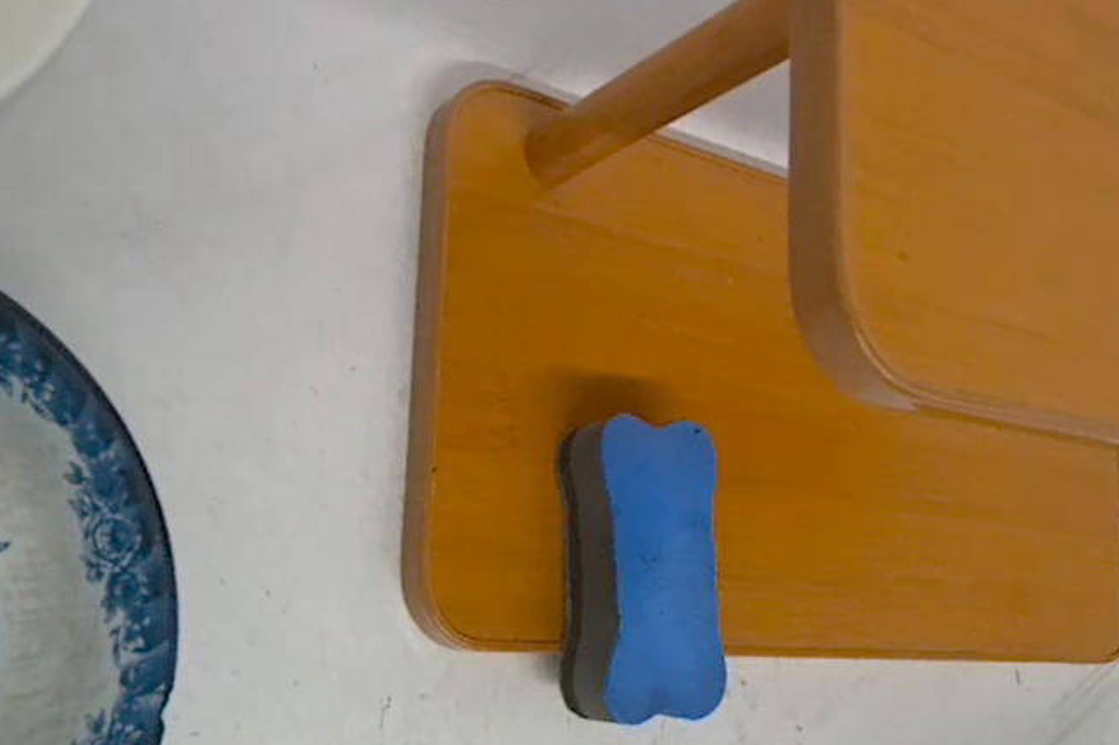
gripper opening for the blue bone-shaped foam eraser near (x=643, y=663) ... 4 centimeters
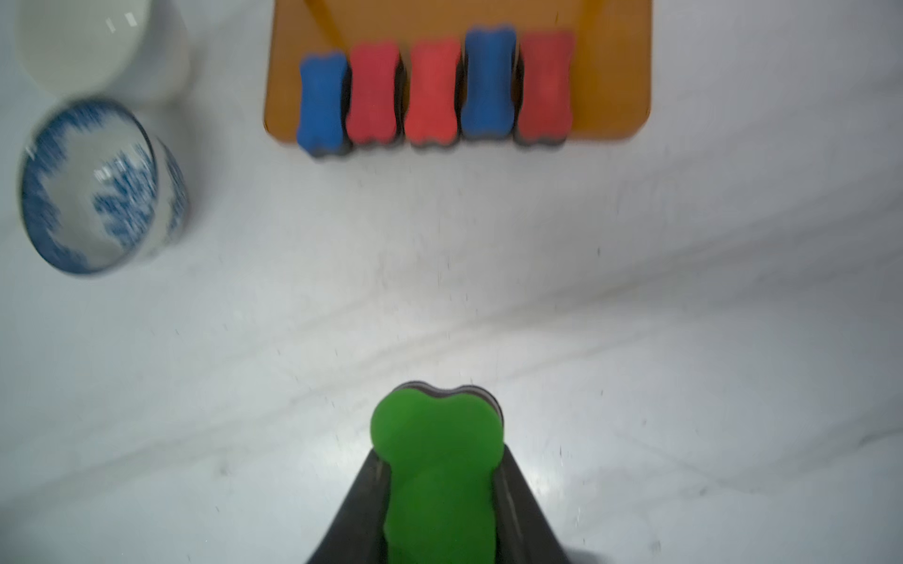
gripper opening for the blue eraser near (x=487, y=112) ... 3 centimeters
